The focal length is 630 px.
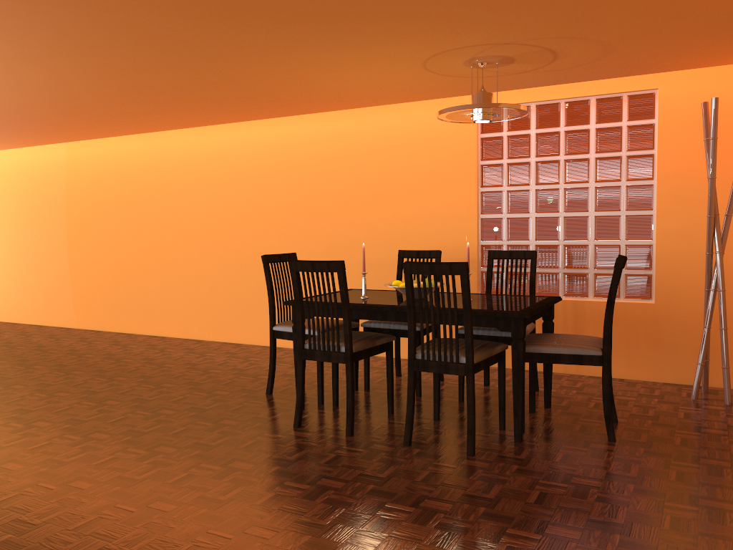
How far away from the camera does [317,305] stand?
294 centimetres

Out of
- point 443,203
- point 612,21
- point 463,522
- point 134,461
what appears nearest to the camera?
point 463,522

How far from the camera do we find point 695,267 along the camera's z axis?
3635mm

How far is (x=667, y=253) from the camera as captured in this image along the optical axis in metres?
3.70

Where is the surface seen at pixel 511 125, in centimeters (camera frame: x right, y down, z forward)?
(93, -96, 409)

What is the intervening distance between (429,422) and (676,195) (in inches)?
77.7

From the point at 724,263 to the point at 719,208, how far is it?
12.1 inches

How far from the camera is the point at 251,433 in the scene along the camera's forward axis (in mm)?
2947

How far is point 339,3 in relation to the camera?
85.7 inches

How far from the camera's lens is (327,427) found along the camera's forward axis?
119 inches

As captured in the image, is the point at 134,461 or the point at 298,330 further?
the point at 298,330

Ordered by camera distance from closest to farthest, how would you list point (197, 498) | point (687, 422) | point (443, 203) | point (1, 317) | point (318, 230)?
point (197, 498) → point (687, 422) → point (443, 203) → point (318, 230) → point (1, 317)

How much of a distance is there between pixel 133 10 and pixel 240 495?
5.73 feet

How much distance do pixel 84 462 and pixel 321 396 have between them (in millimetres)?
1221

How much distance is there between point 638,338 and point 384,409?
1653mm

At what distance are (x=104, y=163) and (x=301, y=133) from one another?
2.20 meters

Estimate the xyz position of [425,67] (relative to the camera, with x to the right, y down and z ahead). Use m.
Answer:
(0.29, -1.01, 3.08)

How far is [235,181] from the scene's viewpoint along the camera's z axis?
516 centimetres

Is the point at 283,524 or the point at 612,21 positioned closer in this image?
the point at 283,524

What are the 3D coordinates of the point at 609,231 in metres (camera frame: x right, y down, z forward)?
(1.47, -0.26, 3.85)

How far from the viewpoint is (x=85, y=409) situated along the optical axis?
338 cm

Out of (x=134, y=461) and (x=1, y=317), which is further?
(x=1, y=317)

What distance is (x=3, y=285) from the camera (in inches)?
265
